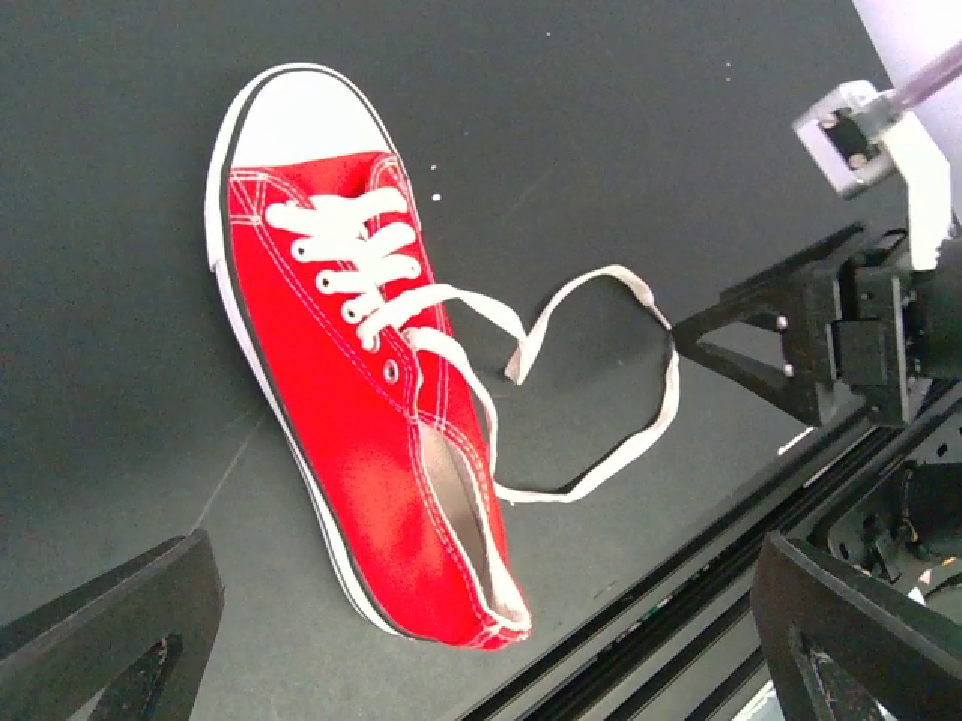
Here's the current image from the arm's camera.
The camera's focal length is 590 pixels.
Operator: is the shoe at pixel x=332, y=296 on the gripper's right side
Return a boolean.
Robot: false
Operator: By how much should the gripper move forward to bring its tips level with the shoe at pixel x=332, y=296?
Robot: 155 mm
